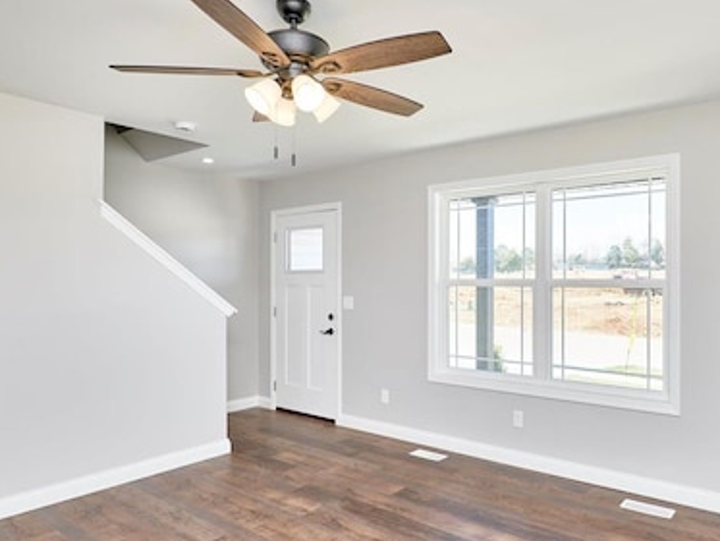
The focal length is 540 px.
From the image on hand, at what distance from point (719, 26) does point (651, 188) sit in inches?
51.3

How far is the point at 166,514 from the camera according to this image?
3233mm

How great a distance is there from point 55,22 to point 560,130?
9.41 feet

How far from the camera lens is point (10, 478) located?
3.33 metres

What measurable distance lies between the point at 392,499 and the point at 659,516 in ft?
5.14

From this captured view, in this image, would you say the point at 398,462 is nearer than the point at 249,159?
Yes

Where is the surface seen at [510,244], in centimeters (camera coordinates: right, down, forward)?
(117, -20, 400)

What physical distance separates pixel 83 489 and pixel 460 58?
340cm

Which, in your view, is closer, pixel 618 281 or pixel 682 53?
pixel 682 53

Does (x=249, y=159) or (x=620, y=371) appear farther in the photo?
(x=249, y=159)

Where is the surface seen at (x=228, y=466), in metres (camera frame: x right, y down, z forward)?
(-0.92, 1.42, 3.99)

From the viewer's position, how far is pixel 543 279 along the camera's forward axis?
12.2 ft

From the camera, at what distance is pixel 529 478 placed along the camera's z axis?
3.51 m

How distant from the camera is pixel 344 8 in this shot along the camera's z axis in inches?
84.2

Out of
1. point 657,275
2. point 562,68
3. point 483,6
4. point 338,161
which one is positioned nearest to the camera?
point 483,6

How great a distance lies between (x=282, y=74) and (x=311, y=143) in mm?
2147

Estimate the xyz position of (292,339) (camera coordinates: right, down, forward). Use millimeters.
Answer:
(-644, 701, 5561)

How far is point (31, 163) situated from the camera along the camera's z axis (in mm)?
3486

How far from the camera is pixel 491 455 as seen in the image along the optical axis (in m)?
3.90

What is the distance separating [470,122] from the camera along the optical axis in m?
3.55

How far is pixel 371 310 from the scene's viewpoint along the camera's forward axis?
480cm

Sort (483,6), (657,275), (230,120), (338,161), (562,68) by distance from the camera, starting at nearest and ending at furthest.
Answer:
(483,6)
(562,68)
(657,275)
(230,120)
(338,161)

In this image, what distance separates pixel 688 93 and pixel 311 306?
146 inches
